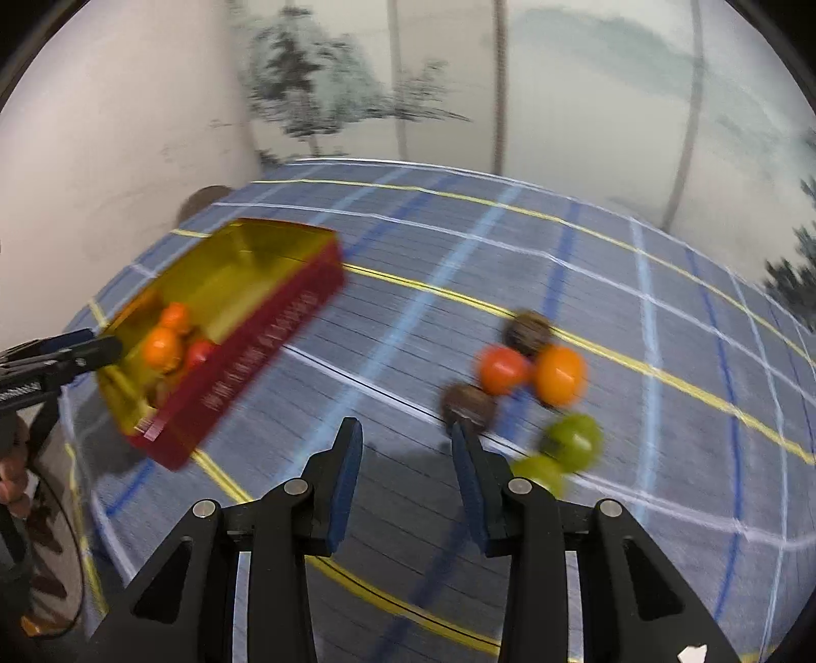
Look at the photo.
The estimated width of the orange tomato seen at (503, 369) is 1.3 inches.
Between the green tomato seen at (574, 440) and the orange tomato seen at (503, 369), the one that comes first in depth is the green tomato.
